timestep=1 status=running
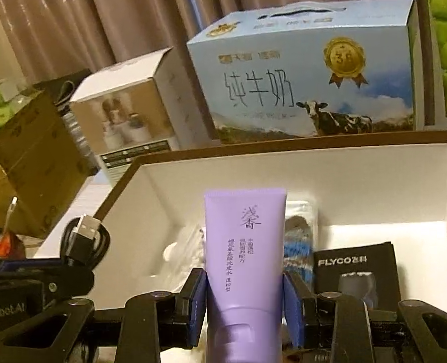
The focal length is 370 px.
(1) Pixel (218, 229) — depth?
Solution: 14.7 centimetres, roughly.
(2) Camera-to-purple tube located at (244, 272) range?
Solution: About 13.2 centimetres.
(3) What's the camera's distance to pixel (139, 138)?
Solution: Close to 50.0 centimetres.
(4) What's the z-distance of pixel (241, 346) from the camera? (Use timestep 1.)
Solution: Approximately 11.6 centimetres.
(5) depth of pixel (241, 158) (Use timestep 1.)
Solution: It's roughly 38.4 centimetres from the lens.
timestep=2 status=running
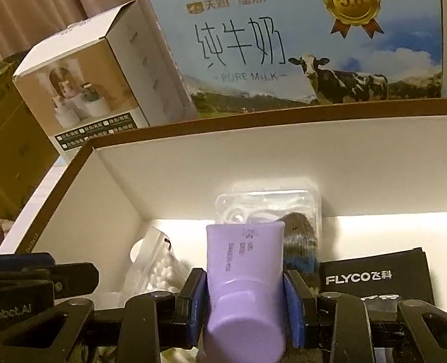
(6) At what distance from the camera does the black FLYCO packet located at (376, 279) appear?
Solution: About 21.7 centimetres from the camera.
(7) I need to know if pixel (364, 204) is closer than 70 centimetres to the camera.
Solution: Yes
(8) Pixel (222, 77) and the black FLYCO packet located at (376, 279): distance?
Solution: 25.3 centimetres or so.
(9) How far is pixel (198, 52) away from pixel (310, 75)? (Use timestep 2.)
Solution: That's roughly 11.8 centimetres.
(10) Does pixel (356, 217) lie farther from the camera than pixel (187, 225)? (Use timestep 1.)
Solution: No
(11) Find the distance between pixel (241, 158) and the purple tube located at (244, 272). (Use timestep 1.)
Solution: roughly 25.8 centimetres
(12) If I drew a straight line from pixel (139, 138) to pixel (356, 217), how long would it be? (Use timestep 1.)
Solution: Just about 29.9 centimetres.
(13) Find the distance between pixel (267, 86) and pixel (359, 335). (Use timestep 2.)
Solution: It comes to 31.4 centimetres.
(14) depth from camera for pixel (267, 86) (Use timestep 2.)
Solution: 35.9 centimetres.
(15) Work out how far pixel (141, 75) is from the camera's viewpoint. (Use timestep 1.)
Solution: Maybe 46.0 centimetres.
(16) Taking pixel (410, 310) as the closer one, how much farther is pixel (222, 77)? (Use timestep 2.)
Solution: It's 29.9 centimetres deeper.
